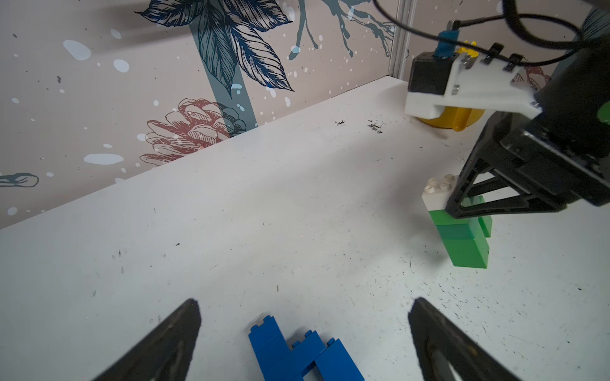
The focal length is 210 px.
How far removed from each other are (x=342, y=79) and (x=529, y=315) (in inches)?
27.38

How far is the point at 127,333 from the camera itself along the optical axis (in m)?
0.275

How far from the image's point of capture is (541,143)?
0.442ft

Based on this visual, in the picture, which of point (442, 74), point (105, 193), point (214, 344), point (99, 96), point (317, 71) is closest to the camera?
point (442, 74)

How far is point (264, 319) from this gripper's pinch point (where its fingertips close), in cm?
18.3

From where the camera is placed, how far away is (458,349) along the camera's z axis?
67mm

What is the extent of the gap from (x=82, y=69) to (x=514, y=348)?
2.507ft

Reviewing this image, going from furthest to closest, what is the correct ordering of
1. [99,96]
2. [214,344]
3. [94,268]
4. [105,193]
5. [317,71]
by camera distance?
[317,71] > [105,193] > [99,96] > [94,268] > [214,344]

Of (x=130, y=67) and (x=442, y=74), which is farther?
(x=130, y=67)

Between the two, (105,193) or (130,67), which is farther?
(105,193)

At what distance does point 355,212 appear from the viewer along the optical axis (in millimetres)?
373

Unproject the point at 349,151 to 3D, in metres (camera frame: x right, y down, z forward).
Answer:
(0.107, -0.073, 0.494)

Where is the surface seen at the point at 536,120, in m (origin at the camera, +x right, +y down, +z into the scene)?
(0.162, -0.042, 0.149)

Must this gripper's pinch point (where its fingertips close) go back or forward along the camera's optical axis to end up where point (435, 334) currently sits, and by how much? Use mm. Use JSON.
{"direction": "back", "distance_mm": 17}

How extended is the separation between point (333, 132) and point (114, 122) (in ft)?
1.637

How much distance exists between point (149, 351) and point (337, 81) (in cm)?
78.1

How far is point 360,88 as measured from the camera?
2.420 feet

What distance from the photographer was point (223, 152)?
0.544 meters

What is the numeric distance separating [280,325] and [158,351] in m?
0.227

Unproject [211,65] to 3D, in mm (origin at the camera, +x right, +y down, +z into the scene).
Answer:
(-221, -272, 516)

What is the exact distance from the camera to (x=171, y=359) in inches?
3.10

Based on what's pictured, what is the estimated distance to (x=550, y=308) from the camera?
0.822ft

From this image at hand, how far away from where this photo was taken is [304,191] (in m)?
0.421

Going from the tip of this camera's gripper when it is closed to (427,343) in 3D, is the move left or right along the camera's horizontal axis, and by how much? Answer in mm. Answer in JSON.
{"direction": "right", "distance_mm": 48}

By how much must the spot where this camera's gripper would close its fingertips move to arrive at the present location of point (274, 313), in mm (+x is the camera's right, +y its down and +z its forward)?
(-37, 103, 179)

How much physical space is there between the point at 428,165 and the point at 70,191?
0.784 meters

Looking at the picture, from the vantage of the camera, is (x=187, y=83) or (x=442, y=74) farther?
(x=187, y=83)
